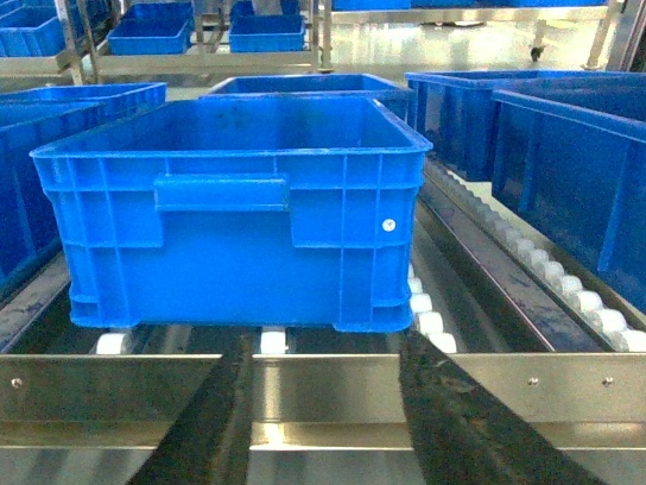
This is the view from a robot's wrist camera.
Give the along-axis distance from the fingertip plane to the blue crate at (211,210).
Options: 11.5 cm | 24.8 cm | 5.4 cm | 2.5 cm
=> 24.8 cm
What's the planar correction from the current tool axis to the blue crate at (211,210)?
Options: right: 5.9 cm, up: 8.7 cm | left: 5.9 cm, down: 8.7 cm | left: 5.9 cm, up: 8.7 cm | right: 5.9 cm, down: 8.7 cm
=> left: 5.9 cm, down: 8.7 cm
